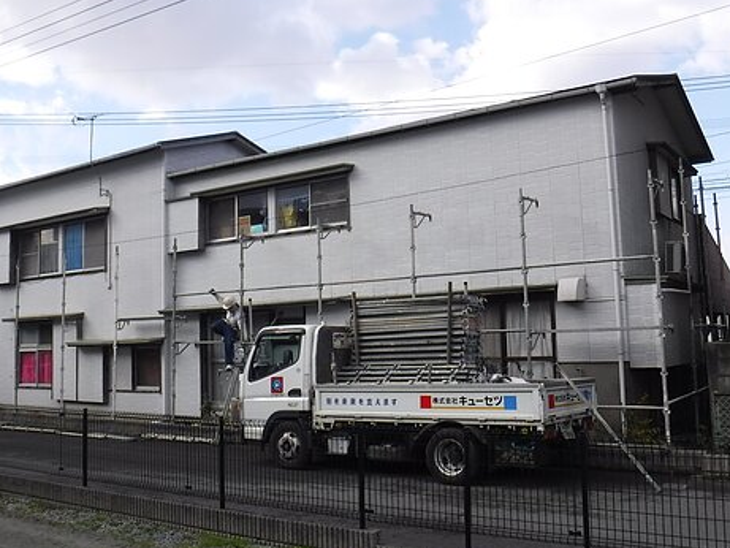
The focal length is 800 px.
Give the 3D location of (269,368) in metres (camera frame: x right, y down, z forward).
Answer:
(-1.66, 1.64, 14.02)

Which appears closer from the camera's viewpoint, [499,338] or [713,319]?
[499,338]

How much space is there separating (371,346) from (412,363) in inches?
37.5

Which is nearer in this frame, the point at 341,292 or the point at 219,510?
the point at 219,510

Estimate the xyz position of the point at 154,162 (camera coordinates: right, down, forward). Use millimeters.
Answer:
(-5588, -2965, 21063)

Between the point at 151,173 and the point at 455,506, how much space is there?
14681mm

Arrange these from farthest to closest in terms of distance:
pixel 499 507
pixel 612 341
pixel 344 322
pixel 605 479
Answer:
pixel 344 322, pixel 612 341, pixel 605 479, pixel 499 507

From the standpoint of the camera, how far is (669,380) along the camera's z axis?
604 inches

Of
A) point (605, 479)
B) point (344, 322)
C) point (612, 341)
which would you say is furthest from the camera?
point (344, 322)

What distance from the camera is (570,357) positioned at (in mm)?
14712

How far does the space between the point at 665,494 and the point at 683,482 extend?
146 inches

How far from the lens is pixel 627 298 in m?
14.1

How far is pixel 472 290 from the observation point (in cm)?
1571

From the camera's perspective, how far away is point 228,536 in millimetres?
8502

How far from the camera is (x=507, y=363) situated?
51.2 feet

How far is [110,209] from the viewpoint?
22.1m

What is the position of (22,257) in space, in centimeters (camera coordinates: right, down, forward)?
(-1074, -53, 2502)

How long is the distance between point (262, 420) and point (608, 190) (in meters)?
7.36

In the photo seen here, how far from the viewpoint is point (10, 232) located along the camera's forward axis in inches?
981

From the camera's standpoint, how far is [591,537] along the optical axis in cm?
775

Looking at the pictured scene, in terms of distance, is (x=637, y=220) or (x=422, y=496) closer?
(x=422, y=496)

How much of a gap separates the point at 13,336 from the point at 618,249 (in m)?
18.8

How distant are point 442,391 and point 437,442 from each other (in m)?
0.72
